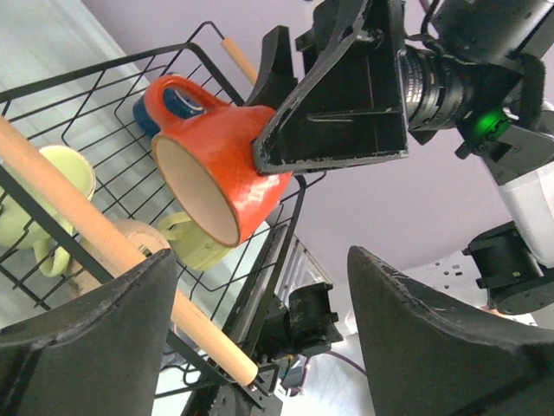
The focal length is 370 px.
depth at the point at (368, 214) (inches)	31.4
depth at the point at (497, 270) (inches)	17.8
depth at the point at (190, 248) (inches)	20.0
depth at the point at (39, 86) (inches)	12.5
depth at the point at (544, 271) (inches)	16.6
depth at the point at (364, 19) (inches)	7.1
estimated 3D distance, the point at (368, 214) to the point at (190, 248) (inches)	16.9
